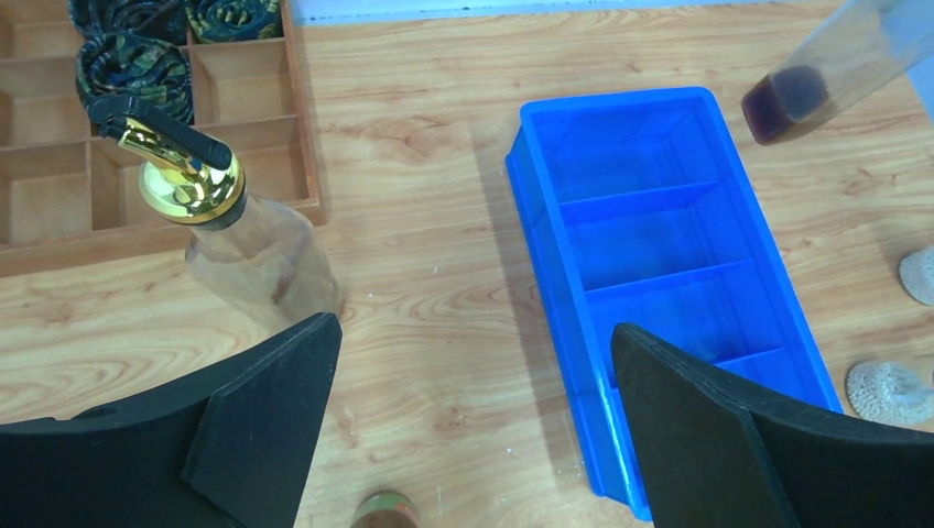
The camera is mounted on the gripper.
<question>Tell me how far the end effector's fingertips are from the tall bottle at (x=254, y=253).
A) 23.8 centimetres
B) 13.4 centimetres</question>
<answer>B</answer>
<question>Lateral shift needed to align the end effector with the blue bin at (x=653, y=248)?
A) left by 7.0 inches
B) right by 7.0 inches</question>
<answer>B</answer>
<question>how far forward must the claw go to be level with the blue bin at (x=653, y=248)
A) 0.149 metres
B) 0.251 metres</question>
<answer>B</answer>
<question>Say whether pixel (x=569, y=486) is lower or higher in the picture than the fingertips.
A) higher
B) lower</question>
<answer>B</answer>
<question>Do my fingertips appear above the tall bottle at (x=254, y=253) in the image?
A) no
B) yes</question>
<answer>A</answer>
